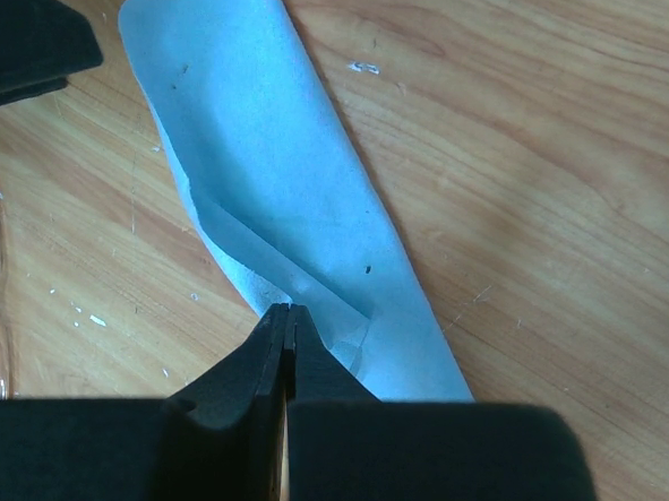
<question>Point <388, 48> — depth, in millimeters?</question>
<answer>approximately 139 mm</answer>
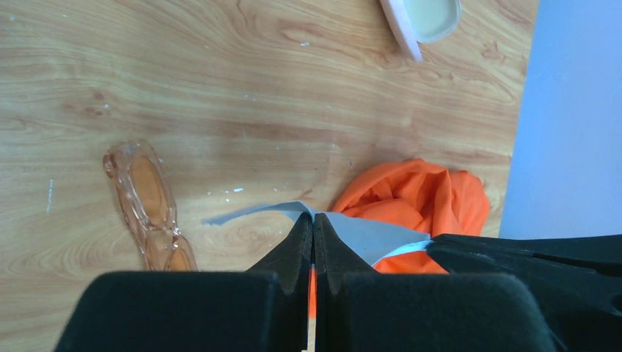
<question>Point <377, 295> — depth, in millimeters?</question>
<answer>approximately 32 mm</answer>
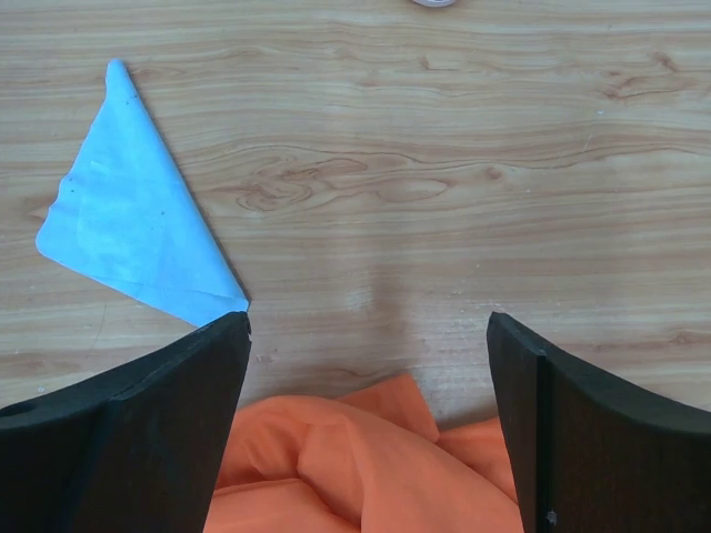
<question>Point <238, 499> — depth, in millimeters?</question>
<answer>approximately 251 mm</answer>
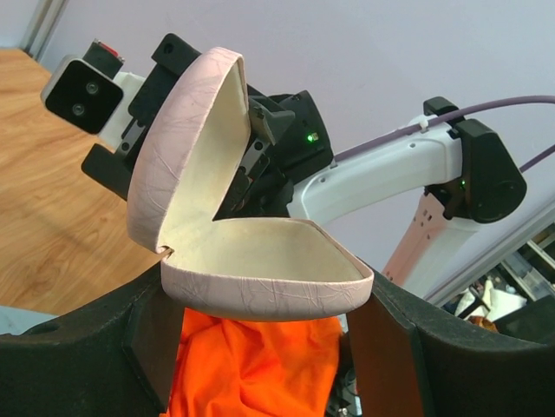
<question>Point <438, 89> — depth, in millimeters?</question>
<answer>approximately 715 mm</answer>
